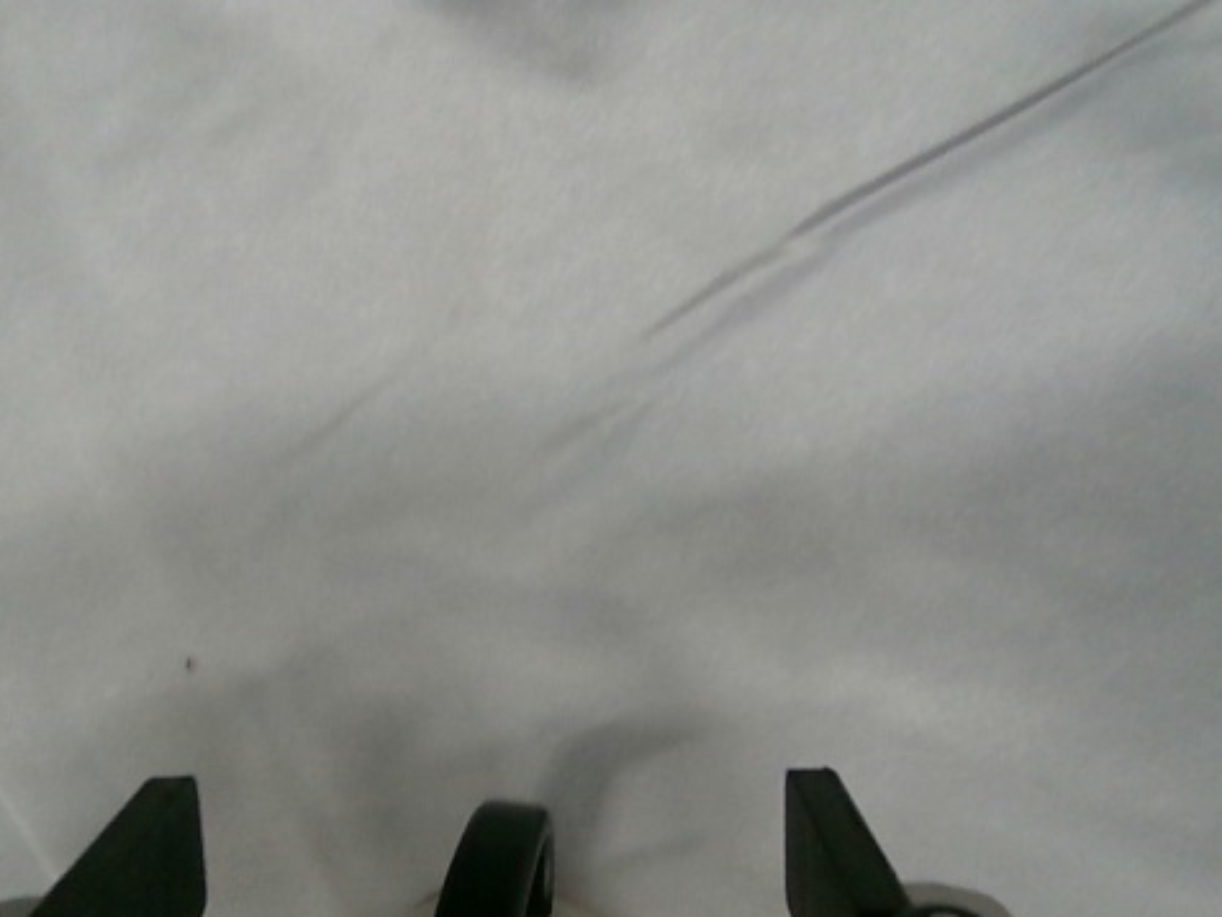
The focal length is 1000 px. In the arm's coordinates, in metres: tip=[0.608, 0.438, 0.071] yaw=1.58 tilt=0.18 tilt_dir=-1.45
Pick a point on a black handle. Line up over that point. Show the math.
Black handle: at (489, 908)
Going straight down, the gripper lands at: (567, 636)
Error right in the picture: about -0.004 m
Error up in the picture: about -0.026 m
Picture right, in the arm's axes = (cos(yaw), sin(yaw)) = (cos(1.58), sin(1.58)) = (-0.009, 1.000)
Picture up, in the arm's axes = (-sin(yaw), cos(yaw)) = (-1.000, -0.009)
Move = error right * picture right + error up * picture up = -0.004 * (-0.009, 1.000) + (-0.026) * (-1.000, -0.009) = (0.026, -0.004) m
New position = tip + move = (0.608, 0.438) + (0.026, -0.004) = (0.634, 0.434) m
Distance to move = sqrt(0.026^2 + (-0.004)^2) = 0.026 m
Lined up before moving (within 0.02 m)? 0.026 >= 0.02, so no
